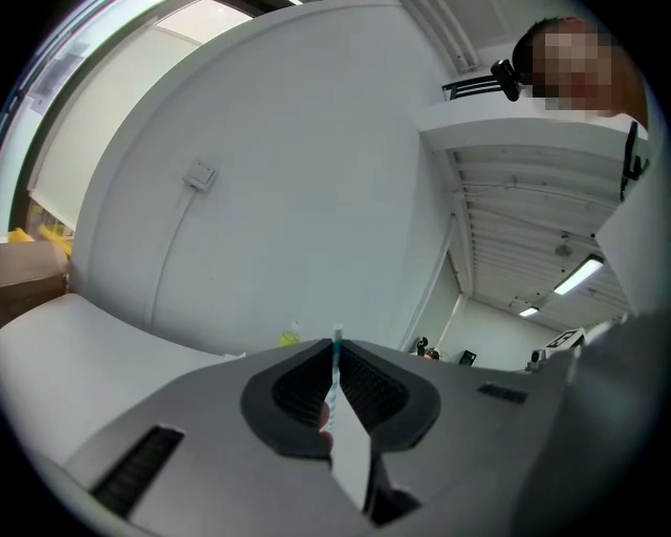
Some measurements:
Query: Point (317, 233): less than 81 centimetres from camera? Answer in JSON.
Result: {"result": true}
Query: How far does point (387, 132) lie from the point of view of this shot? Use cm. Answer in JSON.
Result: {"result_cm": 71.9}
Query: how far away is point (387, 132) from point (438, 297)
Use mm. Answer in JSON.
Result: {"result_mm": 2994}
